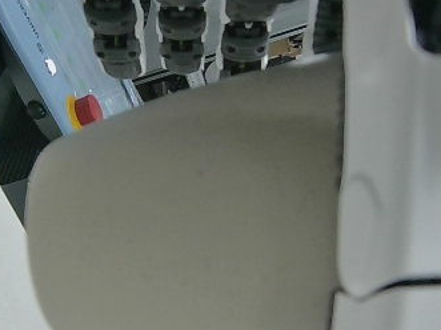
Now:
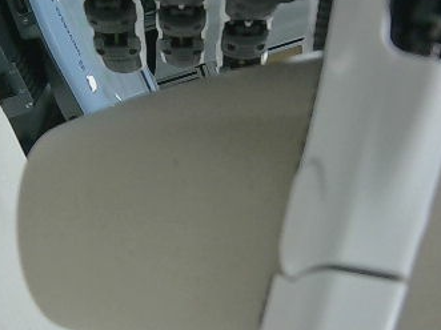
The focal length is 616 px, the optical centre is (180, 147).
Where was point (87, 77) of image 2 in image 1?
[45, 61]
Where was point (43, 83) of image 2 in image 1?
[0, 67]
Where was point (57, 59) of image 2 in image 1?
[13, 41]
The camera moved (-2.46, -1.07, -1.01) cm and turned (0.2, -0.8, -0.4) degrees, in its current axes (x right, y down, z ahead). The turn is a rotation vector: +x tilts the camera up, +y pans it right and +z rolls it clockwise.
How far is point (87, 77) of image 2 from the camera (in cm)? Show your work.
Match in image 1: (45, 61)
Lens distortion: small
Without the rotation = (45, 61) rotated by (-0.2, 0.8, 0.4) degrees = (55, 63)
Shift in x = 55 - 87 = -32 px
Pixels from centre = 55 - 180 = -125 px
Depth = (focal length · move right - pixels from centre · move ahead) / shift = (616 · (-2.46) - (-125) · (-1.01)) / (-32) = (-1515.36 - 126.25) / (-32) = -1641.61 / (-32) = 51.3 cm
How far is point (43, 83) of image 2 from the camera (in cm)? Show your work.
Match in image 1: (0, 67)
Lens distortion: small
Without the rotation = (0, 67) rotated by (-0.2, 0.8, 0.4) degrees = (10, 68)
Shift in x = 10 - 43 = -33 px
Pixels from centre = 10 - 180 = -170 px
Depth = (focal length · move right - pixels from centre · move ahead) / shift = (616 · (-2.46) - (-170) · (-1.01)) / (-33) = (-1515.36 - 171.7) / (-33) = -1687.06 / (-33) = 51.1 cm
